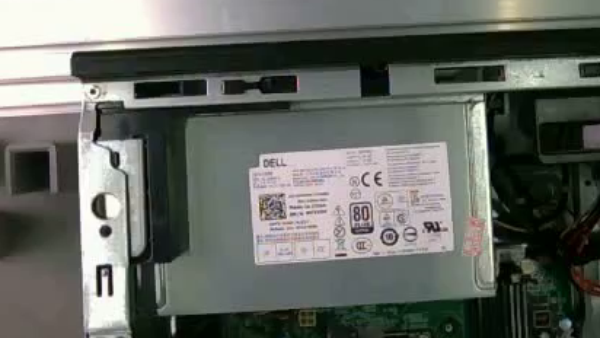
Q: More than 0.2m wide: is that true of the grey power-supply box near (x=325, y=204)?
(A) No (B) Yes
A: A
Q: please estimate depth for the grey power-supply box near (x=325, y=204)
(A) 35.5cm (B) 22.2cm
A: B
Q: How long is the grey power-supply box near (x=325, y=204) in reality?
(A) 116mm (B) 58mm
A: A
